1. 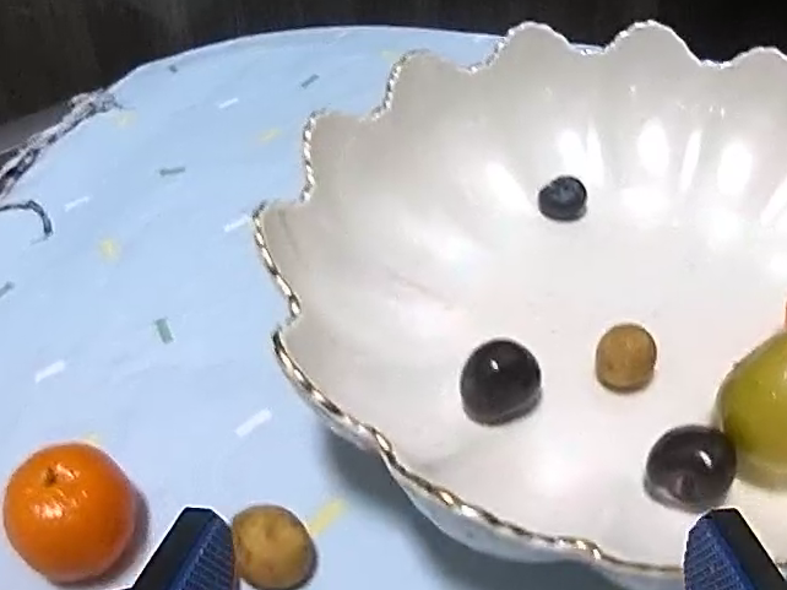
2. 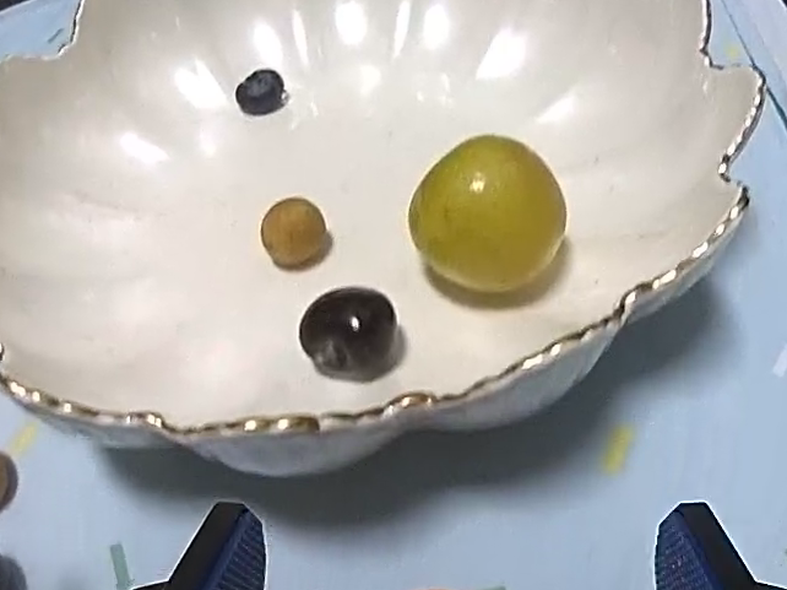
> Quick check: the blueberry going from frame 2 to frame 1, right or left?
Right.
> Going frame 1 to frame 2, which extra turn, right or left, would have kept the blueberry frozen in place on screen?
Left.
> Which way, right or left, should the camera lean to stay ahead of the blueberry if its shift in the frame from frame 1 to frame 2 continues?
Left.
